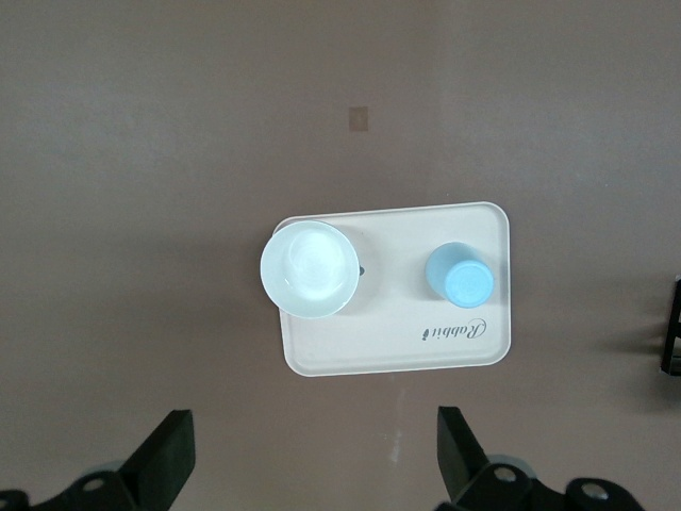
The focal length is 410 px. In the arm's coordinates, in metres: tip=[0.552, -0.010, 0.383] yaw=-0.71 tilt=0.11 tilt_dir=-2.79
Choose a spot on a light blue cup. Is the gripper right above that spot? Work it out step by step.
Light blue cup: at (458, 274)
Where the gripper would land: (350, 260)
Offset right in the picture: about 0.121 m
Offset up in the picture: about -0.010 m
Picture right, in the arm's axes = (cos(yaw), sin(yaw)) = (cos(-0.71), sin(-0.71)) = (0.758, -0.652)
Picture up, in the arm's axes = (-sin(yaw), cos(yaw)) = (0.652, 0.758)
Move = offset right * picture right + offset up * picture up = 0.121 * (0.758, -0.652) + (-0.010) * (0.652, 0.758) = (0.085, -0.086) m
Target = tip + move = (0.552, -0.010) + (0.085, -0.086) = (0.637, -0.096) m
Distance to move = sqrt(0.085^2 + (-0.086)^2) = 0.121 m
Lined up (within 0.02 m)? 0.121 >= 0.02, so no
